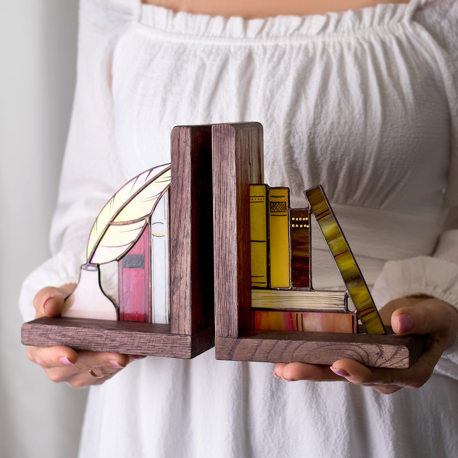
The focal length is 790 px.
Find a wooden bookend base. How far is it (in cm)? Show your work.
Pixel: (323, 348)
Opposite edges: (215, 346), (425, 348)
Apparent span = √((425 - 215)² + (348 - 346)²) = 210 px
Actual span ≈ 17.0 cm
Distance from the camera = focal length × actual span / apparent span = 790 × 17.0 / 210 = 64.0 cm
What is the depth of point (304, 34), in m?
0.811
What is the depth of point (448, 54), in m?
0.811
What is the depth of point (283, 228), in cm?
69.1
